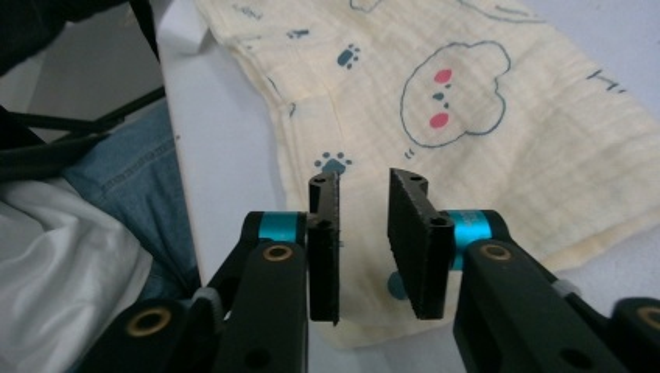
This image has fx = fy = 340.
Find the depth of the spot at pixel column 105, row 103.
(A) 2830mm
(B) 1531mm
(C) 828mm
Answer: B
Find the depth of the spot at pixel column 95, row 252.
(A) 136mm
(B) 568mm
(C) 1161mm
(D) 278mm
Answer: D
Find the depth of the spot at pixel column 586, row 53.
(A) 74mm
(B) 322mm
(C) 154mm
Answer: C
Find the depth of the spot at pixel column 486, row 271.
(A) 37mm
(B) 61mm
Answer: B
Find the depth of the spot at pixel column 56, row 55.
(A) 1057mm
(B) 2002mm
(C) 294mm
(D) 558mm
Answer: B
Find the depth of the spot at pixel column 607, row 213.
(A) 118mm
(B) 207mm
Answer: A
